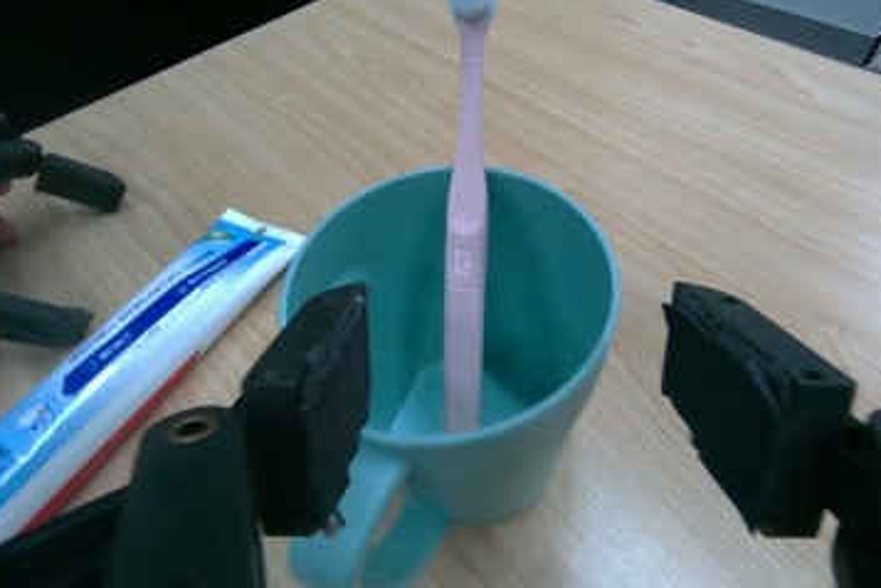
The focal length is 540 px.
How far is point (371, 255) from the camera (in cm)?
17.3
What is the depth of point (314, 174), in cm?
32.4
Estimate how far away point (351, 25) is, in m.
0.433
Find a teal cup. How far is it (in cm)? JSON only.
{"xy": [435, 480], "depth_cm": 13.3}
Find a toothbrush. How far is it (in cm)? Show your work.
Pixel: (457, 327)
Edges: (448, 213), (488, 214)
Size in pixels = sqrt((488 - 448)^2 + (214 - 213)^2) = 40 px
True size ≈ 1.2 cm
Depth = focal length * true size / size in pixels = 540 * 1.2 / 40 = 16.2 cm
